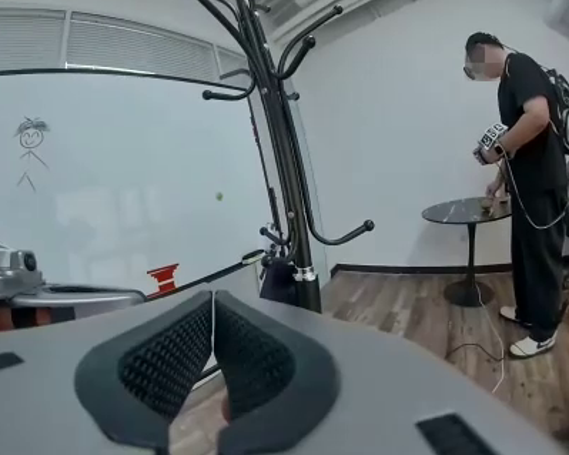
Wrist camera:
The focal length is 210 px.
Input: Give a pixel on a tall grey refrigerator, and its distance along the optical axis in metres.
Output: I can't find the tall grey refrigerator in this picture.
Input: Is it the whiteboard located at (x=117, y=166) or point (x=324, y=196) that's closer to the camera?
Output: The whiteboard located at (x=117, y=166).
Input: How much distance separates the camera from point (x=331, y=198)?
Output: 2.44 m.
